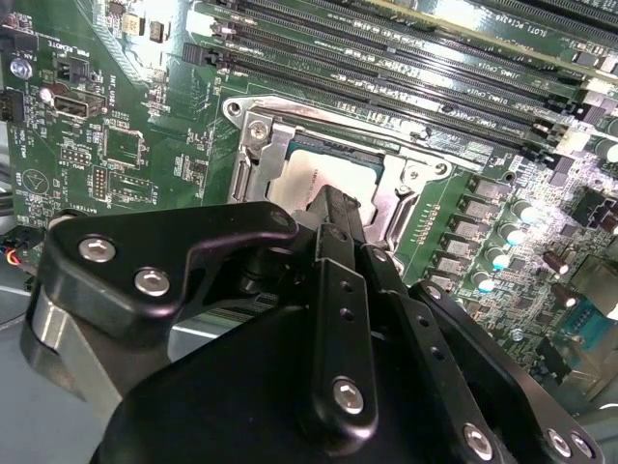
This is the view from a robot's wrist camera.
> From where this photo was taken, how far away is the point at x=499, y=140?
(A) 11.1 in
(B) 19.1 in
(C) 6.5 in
C
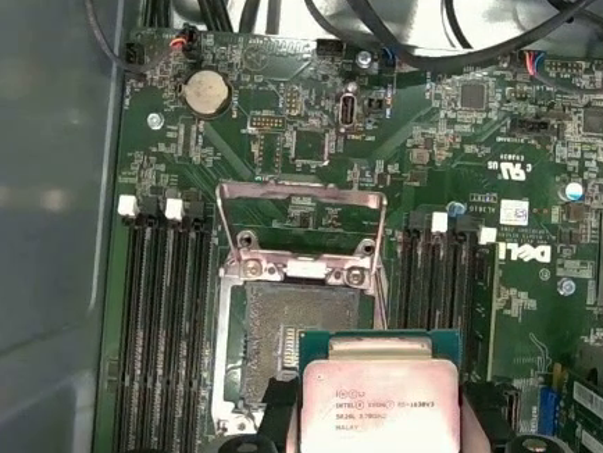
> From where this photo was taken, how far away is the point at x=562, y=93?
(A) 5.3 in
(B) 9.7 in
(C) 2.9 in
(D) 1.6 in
B
